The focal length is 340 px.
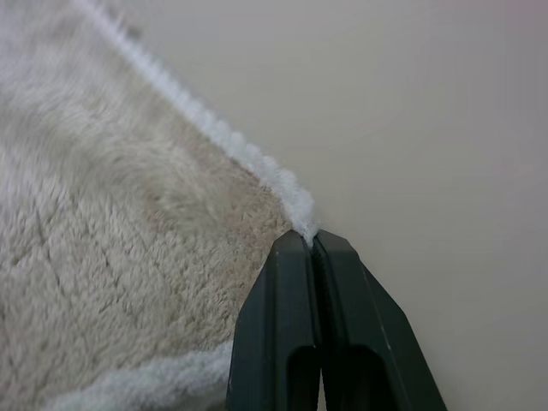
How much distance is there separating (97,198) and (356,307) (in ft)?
0.26

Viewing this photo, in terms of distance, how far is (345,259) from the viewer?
0.243ft

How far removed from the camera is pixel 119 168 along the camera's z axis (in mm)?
105

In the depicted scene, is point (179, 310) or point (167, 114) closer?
point (179, 310)

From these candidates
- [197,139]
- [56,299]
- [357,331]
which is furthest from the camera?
[197,139]

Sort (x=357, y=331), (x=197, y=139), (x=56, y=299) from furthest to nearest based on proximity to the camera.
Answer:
(x=197, y=139) → (x=56, y=299) → (x=357, y=331)

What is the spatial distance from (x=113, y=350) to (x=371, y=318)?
0.191ft

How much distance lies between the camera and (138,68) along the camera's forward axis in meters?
0.14

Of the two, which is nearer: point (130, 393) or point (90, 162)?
point (130, 393)

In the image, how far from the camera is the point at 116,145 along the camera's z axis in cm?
11.0

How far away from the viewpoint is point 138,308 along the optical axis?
0.273ft

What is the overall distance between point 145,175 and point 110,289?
0.118ft

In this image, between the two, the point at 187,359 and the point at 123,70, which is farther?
the point at 123,70

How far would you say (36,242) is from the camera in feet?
0.30

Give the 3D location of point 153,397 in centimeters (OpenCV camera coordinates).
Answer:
(-2.4, 4.0, 7.1)

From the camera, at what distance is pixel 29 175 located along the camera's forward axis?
0.329 ft

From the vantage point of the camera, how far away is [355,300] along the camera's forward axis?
0.07 meters

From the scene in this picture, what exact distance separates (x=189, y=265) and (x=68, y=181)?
1.81 inches

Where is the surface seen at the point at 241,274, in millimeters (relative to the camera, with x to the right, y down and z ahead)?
(-7, 19, 94)

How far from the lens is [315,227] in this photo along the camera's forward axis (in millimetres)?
85

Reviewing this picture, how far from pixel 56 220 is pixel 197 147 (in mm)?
47

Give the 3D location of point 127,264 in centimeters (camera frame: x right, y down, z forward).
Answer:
(-3.8, 1.5, 8.9)
